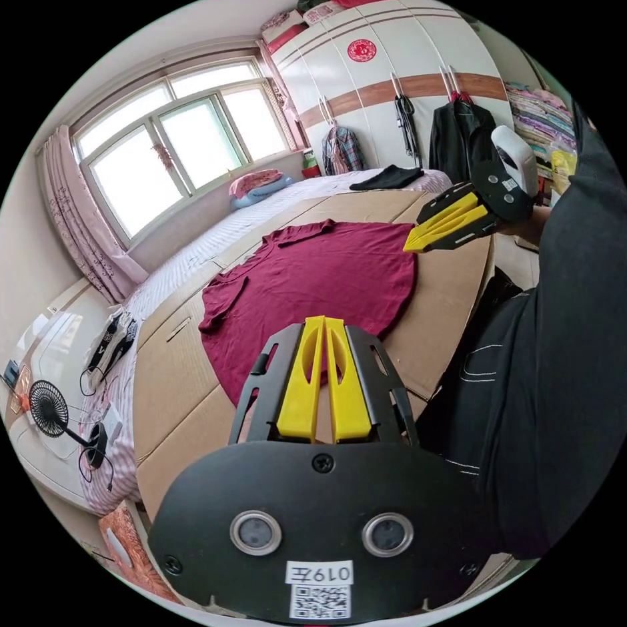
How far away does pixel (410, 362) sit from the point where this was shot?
From the viewpoint of this photo, pixel (410, 362) is 28 cm away.

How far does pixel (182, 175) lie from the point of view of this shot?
The z-distance from the camera to pixel (182, 175) is 210 cm.

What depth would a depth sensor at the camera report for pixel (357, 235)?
From the lens, pixel (357, 235) is about 58 cm away.

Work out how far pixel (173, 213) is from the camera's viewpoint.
From where the picture was taken, pixel (173, 213) is about 206 cm away.

